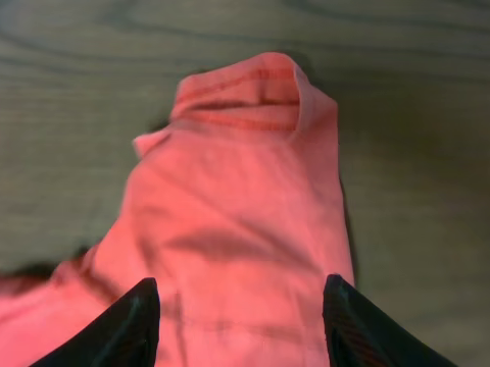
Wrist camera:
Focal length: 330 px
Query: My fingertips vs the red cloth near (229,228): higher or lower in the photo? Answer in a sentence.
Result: The fingertips are lower in the photo.
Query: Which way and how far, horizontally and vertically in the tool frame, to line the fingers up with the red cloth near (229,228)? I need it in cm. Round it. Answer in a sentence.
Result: Shift 1 centimetre to the left and 5 centimetres down.
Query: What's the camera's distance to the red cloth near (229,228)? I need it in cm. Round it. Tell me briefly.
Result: Somewhere near 23 centimetres.
